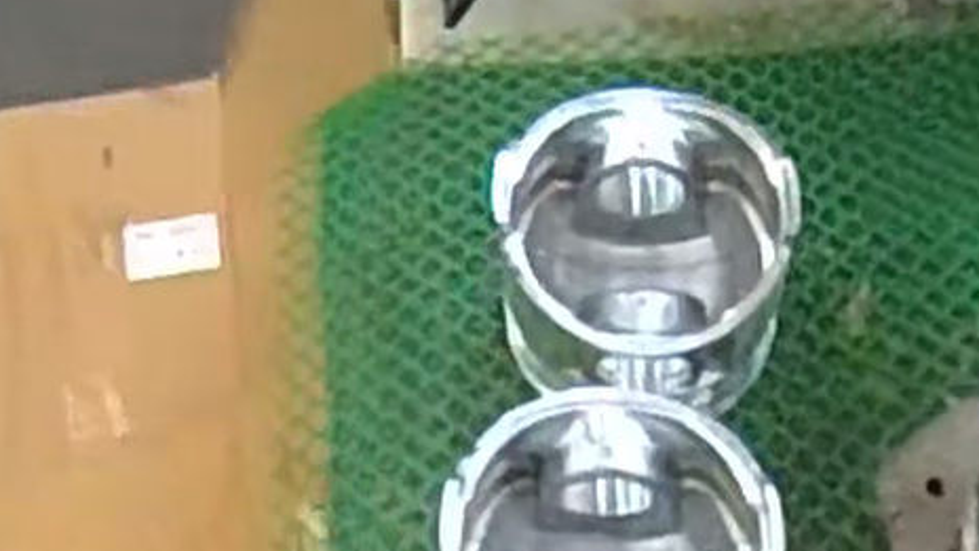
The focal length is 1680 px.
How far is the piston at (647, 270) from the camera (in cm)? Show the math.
Endpoints: (645, 86), (647, 393)
Physical span ~ 9.9 cm
Apparent span = sqrt((647 - 645)**2 + (393 - 86)**2) = 307 px
Distance = focal length * physical span / apparent span = 1680 * 9.9 / 307 = 54.2 cm
